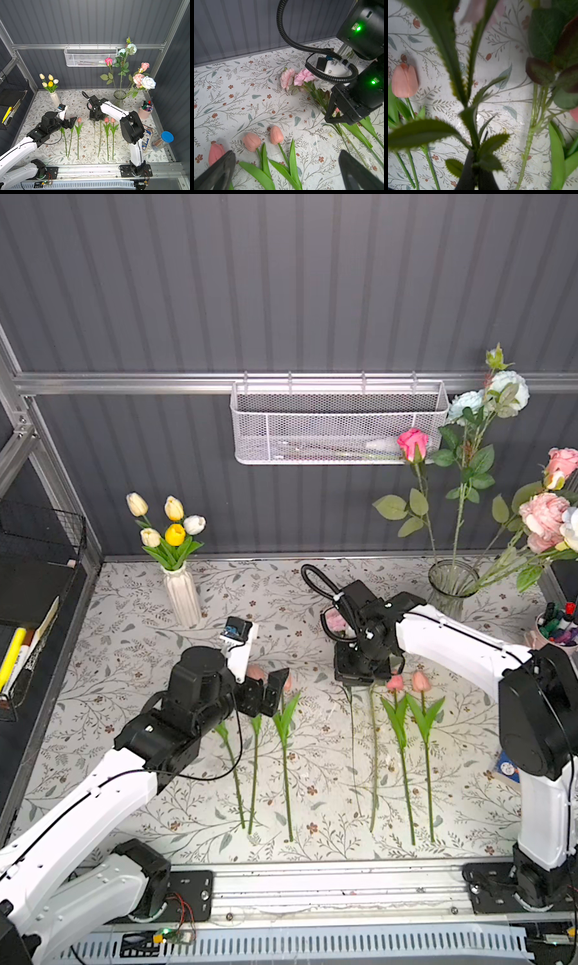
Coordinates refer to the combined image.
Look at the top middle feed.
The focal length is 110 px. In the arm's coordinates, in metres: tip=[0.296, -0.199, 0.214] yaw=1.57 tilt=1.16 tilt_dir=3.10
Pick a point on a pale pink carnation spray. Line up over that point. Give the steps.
Pale pink carnation spray: pixel (304, 76)
Spot straight below the gripper: (278, 175)
Error right in the image ≈ 0.074 m
Error up in the image ≈ 0.249 m
Image right, in the arm's axes = (cos(yaw), sin(yaw)) = (cos(1.57), sin(1.57)) = (0.001, 1.000)
Image up, in the arm's axes = (-sin(yaw), cos(yaw)) = (-1.000, 0.001)
Move = error right × image right + error up × image up = 0.074 × (0.001, 1.000) + 0.249 × (-1.000, 0.001) = (-0.249, 0.074) m
New position = tip + move = (0.296, -0.199) + (-0.249, 0.074) = (0.047, -0.125) m
Length of the move = √((-0.249)² + 0.074²) = 0.260 m
Lined up before moving (within 0.02 m)? 0.260 ≥ 0.02, so no
